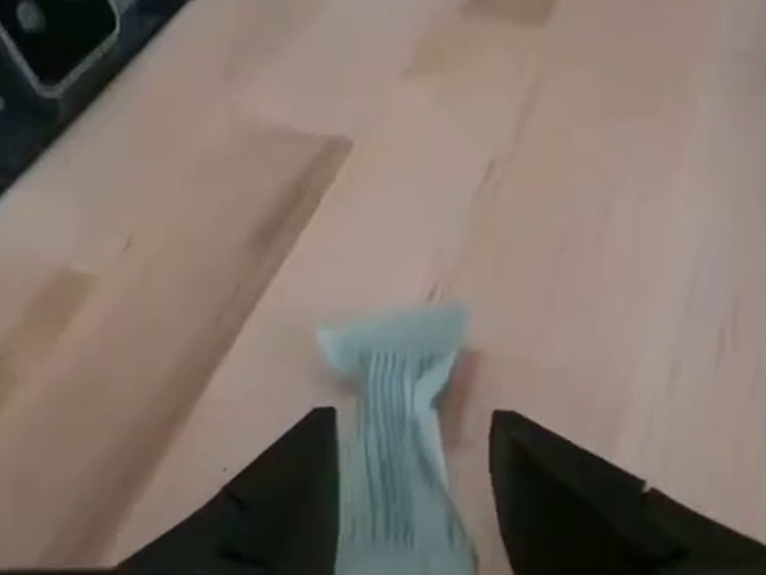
the pale green packet located at 405,548 offset from gripper (L/R):
left 2 mm
up/down move to align with the pale green packet located at 405,548 (tool frame):
down 31 mm
depth at the pale green packet located at 405,548:
127 mm
